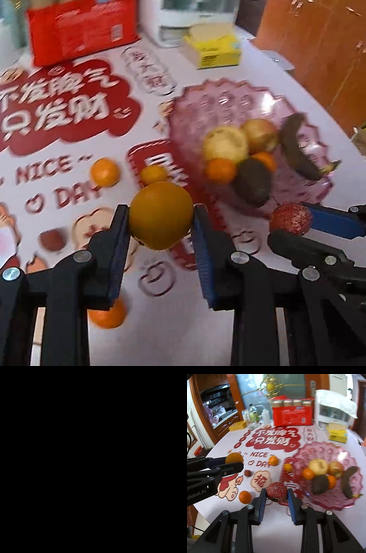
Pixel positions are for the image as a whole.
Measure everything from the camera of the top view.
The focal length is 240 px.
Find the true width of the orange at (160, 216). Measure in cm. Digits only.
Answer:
3.2
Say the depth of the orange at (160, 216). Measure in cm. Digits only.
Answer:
10.3
